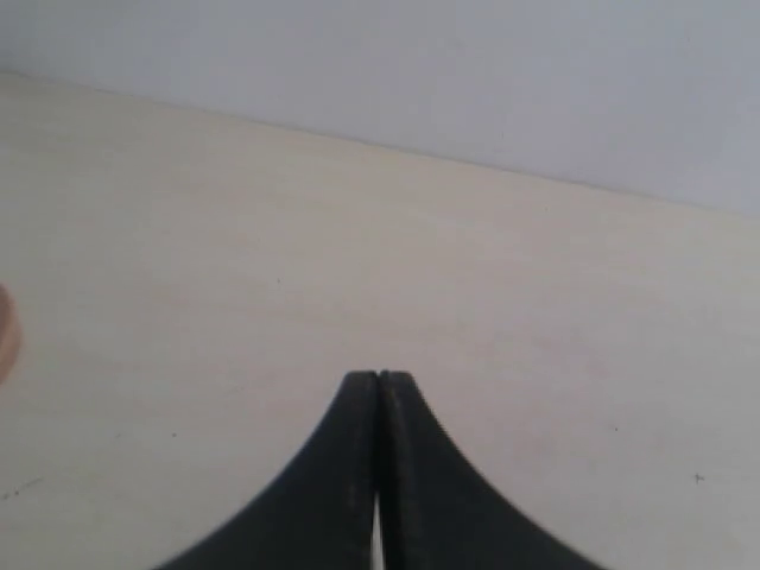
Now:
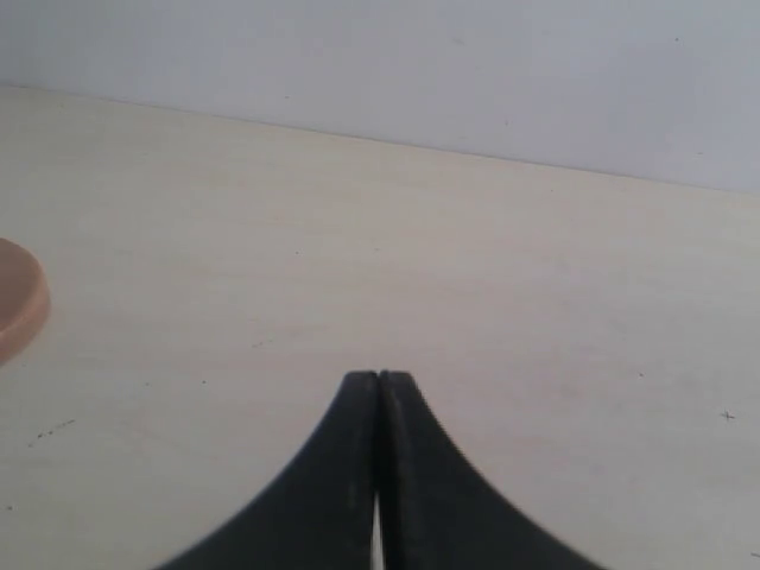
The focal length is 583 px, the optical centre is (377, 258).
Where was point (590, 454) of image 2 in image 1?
[560, 520]
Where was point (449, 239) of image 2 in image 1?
[435, 269]
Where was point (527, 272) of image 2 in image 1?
[511, 309]
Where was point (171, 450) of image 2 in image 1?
[137, 515]
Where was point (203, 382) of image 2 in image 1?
[174, 436]
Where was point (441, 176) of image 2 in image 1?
[431, 194]
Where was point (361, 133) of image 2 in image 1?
[353, 141]
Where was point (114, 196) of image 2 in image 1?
[93, 214]
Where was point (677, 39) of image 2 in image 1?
[680, 63]
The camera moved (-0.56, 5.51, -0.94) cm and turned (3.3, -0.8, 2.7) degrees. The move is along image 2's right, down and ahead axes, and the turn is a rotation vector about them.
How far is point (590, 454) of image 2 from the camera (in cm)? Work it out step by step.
Same point in image 1: (560, 520)
Lens distortion: small
With the camera's turn undone = (560, 520) rotated by (-3.3, 0.8, -2.7) degrees = (588, 553)
Disparity in y = 553 − 454 = 99 px
Pixels from centre = 553 − 258 = 295 px
Depth = (focal length × move down − pixels from centre × move ahead) ÷ disparity = (583 × 5.51 − 295 × (-0.94)) ÷ 99 = (3212.33 − (-277.3)) ÷ 99 = 3489.63 ÷ 99 = 35.2 cm
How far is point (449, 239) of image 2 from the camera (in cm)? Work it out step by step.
Same point in image 1: (435, 269)
Lens distortion: small
With the camera's turn undone = (435, 269) rotated by (-3.3, 0.8, -2.7) degrees = (445, 300)
Disparity in y = 300 − 239 = 61 px
Pixels from centre = 300 − 258 = 42 px
Depth = (focal length × move down − pixels from centre × move ahead) ÷ disparity = (583 × 5.51 − 42 × (-0.94)) ÷ 61 = (3212.33 − (-39.48)) ÷ 61 = 3251.81 ÷ 61 = 53.3 cm
